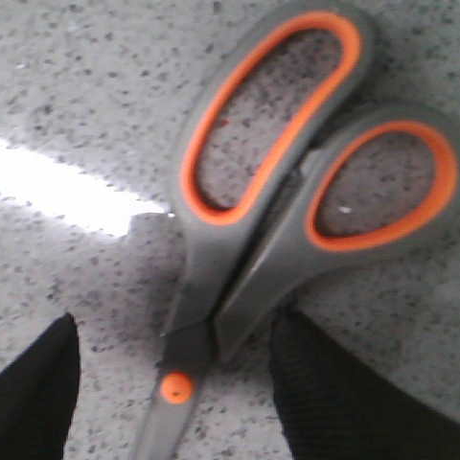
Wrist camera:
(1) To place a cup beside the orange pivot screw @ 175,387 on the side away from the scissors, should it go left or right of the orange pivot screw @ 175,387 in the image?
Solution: left
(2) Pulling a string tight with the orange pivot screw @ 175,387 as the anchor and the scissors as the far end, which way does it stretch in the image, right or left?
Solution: right
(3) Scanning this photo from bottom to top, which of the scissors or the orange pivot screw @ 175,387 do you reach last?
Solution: the scissors
